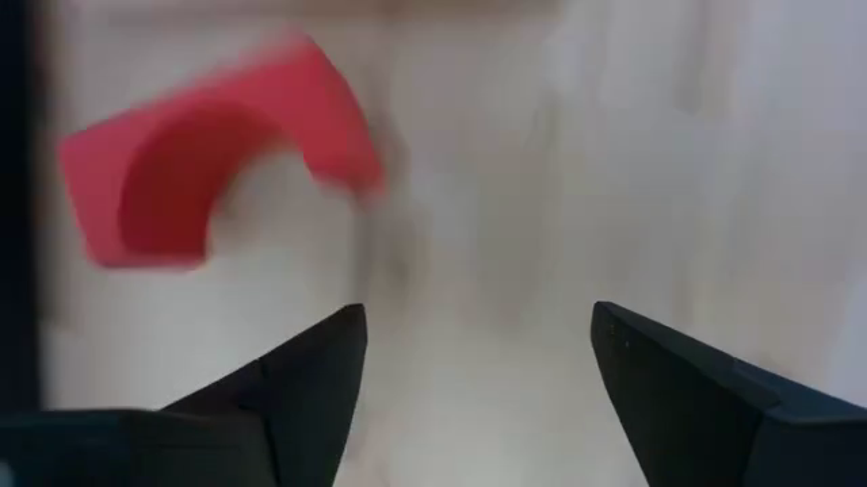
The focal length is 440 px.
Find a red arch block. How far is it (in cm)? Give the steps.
Location: (155, 161)
Edge pixels: (79, 220), (356, 104)
Size in pixels = sqrt((356 - 79)^2 + (220 - 104)^2) = 300 px
Actual size: about 7.6 cm
Depth = focal length * actual size / size in pixels = 440 * 7.6 / 300 = 11.1 cm
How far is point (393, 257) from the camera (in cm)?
12.6
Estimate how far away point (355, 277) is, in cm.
12.8
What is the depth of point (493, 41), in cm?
11.2
